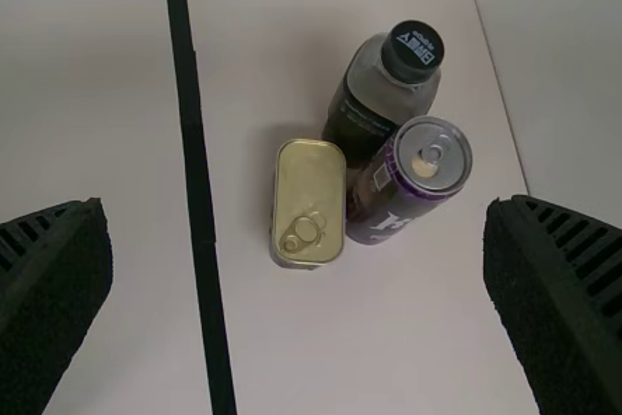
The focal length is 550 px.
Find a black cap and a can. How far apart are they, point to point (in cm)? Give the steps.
Black cap: pixel (412, 52), depth: about 35.9 cm
Can: pixel (422, 167), depth: about 35.2 cm
Offset across the image: about 7.5 cm
Depth offset = 35.9 - 35.2 = 0.7 cm
Total distance = sqrt(offset across the image^2 + depth offset^2) = sqrt(7.5^2 + 0.7^2) = 7.5 cm
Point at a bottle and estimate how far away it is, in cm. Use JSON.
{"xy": [390, 80], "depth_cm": 37.6}
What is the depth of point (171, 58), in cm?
49.6
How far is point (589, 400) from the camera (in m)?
0.069
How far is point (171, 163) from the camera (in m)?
0.466
